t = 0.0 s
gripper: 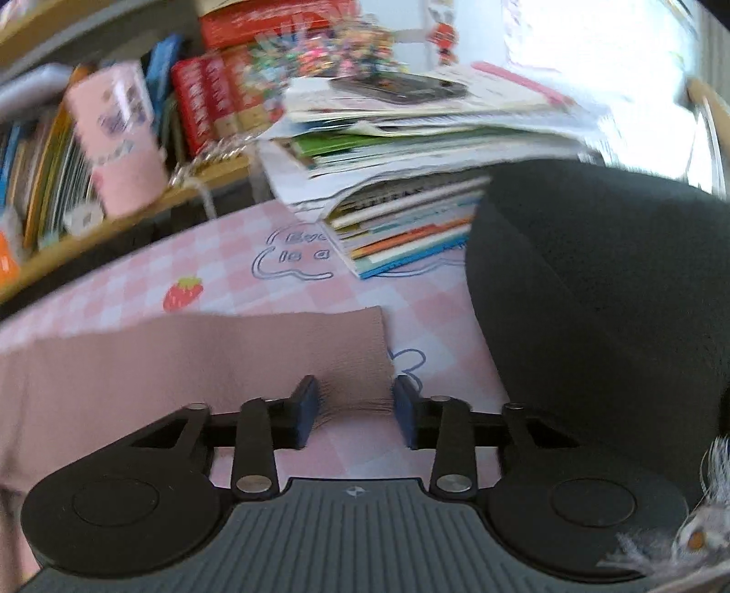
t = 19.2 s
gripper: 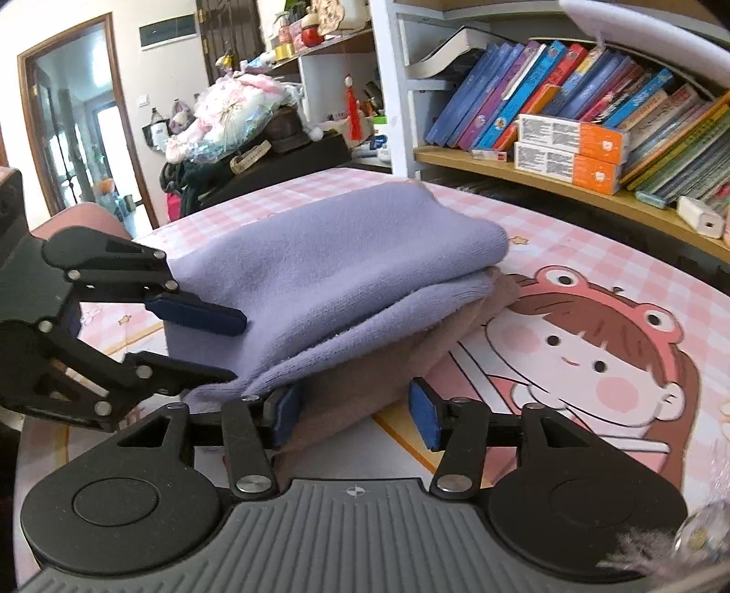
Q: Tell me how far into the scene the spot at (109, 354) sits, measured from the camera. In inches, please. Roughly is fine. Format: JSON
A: {"result_in": 10}
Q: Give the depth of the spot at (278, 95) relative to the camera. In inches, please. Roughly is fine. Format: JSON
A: {"result_in": 26}
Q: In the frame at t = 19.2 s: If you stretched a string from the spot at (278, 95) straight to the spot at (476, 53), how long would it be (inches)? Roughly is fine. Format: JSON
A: {"result_in": 18}
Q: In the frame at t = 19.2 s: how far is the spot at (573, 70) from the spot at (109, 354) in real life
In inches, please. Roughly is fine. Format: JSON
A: {"result_in": 25}
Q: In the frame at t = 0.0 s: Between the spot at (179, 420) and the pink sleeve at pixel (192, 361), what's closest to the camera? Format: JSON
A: {"result": "spot at (179, 420)"}
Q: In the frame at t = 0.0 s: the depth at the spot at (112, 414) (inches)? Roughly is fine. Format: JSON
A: {"result_in": 6}
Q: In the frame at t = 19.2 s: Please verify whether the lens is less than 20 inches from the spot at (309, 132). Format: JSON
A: {"result": false}
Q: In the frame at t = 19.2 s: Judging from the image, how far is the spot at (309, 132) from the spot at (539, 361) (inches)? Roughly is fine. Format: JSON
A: {"result_in": 27}
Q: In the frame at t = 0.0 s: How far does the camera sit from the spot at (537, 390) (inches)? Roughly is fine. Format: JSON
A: {"result_in": 5}
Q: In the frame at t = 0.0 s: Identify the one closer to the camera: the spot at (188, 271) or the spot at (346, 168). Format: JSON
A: {"result": "spot at (346, 168)"}
